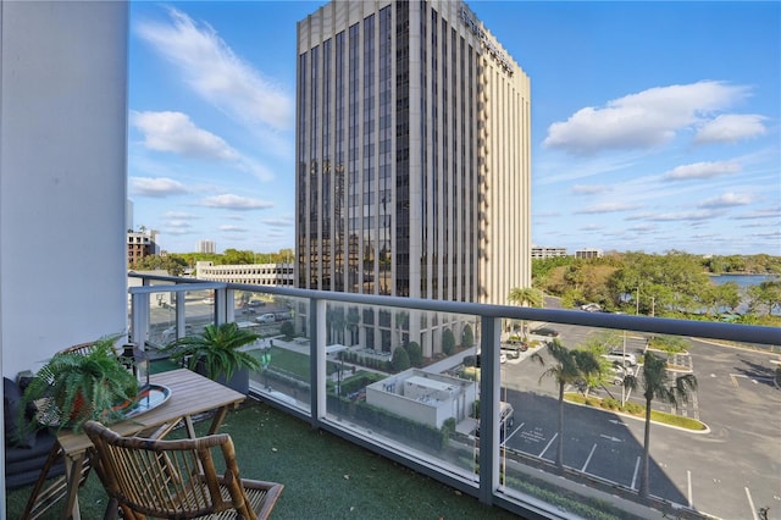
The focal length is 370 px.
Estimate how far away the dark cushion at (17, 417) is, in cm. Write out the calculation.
Edges: (12, 380), (17, 447)
True span ~ 38.2 cm
Apparent span = sqrt((17 - 12)**2 + (447 - 380)**2) = 67 px
Depth = focal length * true span / apparent span = 370 * 38.2 / 67 = 211.0 cm
